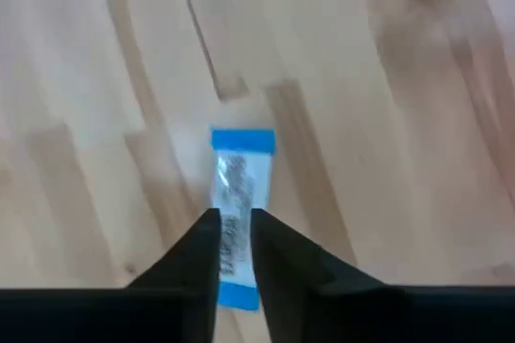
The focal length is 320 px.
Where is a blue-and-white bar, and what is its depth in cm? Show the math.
Position in the image: (241, 209)
Edge pixels: (243, 129), (243, 309)
Size in the image = 309 - 129 = 180 px
Physical size ≈ 9.6 cm
Distance from the camera = focal length × physical size / size in the image = 320 × 9.6 / 180 = 17.1 cm
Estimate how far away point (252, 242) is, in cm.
10.1
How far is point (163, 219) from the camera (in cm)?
17.7
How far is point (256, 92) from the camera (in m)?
0.17
